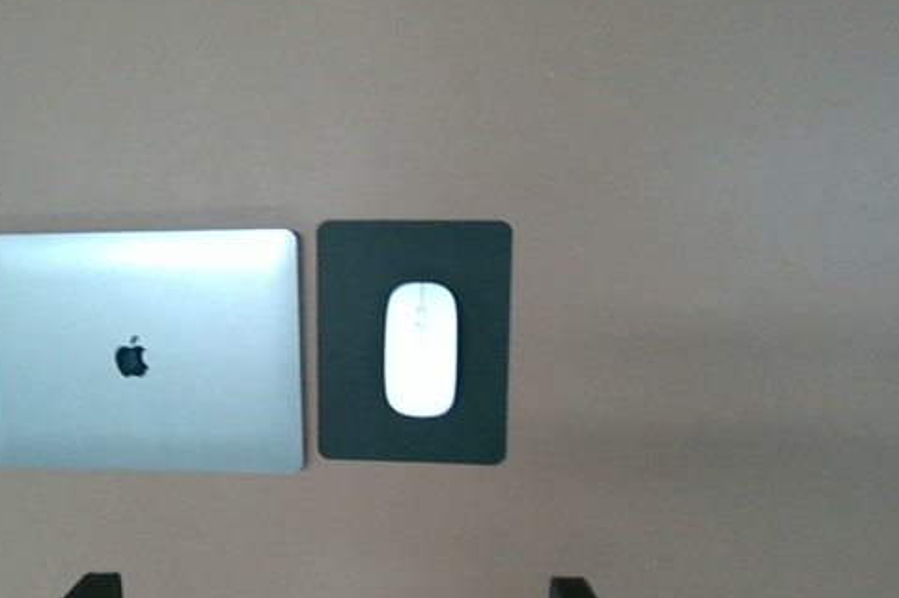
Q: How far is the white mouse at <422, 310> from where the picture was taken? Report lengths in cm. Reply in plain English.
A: Measured from the camera, the white mouse at <422, 310> is 59.9 centimetres away.
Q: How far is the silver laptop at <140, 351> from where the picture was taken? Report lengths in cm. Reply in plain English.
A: Measured from the camera, the silver laptop at <140, 351> is 63.3 centimetres away.
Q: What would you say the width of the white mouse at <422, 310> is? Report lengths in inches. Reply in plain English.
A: For the white mouse at <422, 310>, the width is 2.3 inches.
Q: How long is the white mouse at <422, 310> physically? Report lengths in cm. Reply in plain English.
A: Based on the photo, the length of the white mouse at <422, 310> is estimated at 11.3 centimetres.
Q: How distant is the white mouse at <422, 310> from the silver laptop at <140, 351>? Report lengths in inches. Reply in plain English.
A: The 3D distance between the silver laptop at <140, 351> and the white mouse at <422, 310> comes to 9.8 inches.
